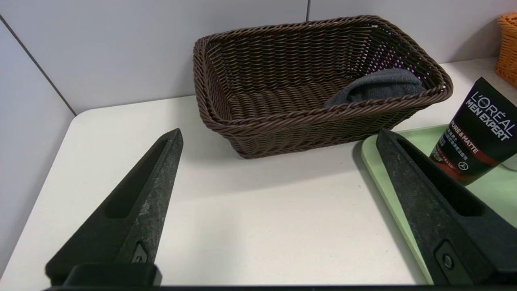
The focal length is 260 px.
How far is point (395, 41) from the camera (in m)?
0.372
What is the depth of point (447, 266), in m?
0.073
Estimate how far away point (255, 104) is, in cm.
42.0
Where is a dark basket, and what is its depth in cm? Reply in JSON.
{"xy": [283, 129], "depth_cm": 27.4}
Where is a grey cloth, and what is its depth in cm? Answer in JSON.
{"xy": [376, 84], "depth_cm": 32.0}
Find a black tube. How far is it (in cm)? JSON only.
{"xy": [476, 129], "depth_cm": 25.3}
